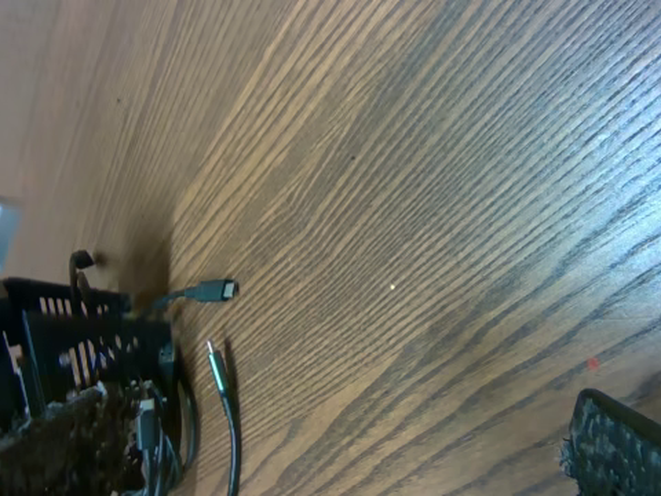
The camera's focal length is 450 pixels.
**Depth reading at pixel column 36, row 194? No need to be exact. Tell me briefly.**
Approximately 61 centimeters.

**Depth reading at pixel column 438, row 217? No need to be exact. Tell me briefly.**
Approximately 16 centimeters.

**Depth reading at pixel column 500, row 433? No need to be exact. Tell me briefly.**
Approximately 14 centimeters.

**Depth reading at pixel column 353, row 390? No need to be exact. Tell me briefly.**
Approximately 19 centimeters.

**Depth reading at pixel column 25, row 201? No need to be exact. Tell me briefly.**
Approximately 65 centimeters.

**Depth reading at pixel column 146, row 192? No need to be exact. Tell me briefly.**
Approximately 34 centimeters.

